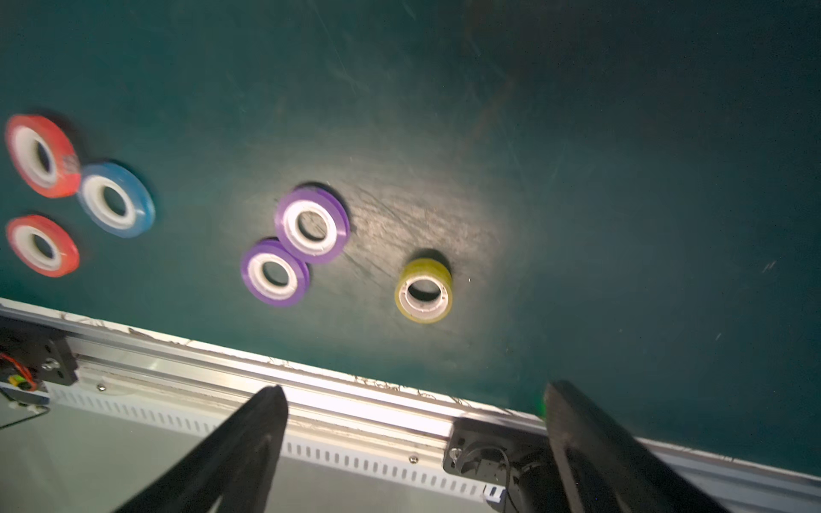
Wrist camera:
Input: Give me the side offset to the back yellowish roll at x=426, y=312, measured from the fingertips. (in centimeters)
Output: Right: 1.2 cm
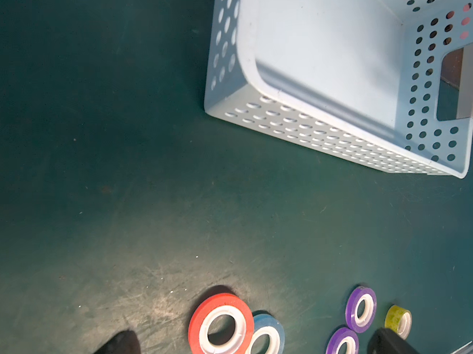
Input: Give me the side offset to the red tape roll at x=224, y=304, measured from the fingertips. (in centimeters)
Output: Left: 2.7 cm
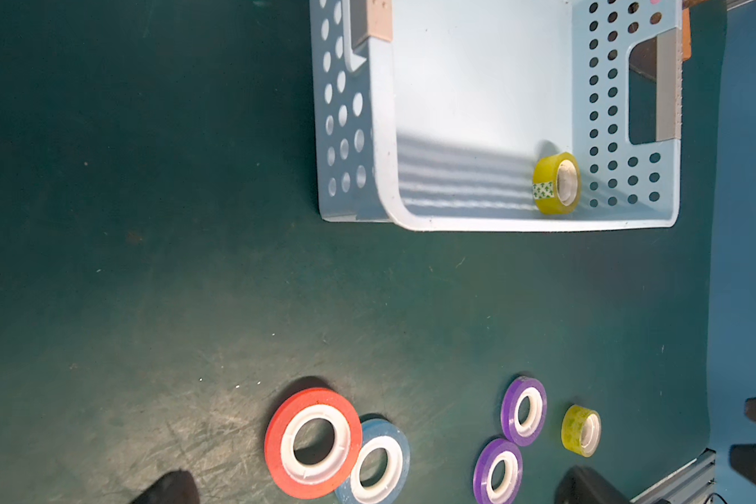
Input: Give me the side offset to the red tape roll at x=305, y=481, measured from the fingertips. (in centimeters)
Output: Left: 4.3 cm
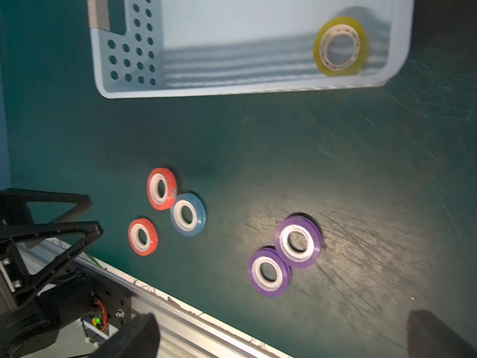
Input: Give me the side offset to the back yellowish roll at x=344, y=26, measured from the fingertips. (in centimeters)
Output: Right: 5.7 cm
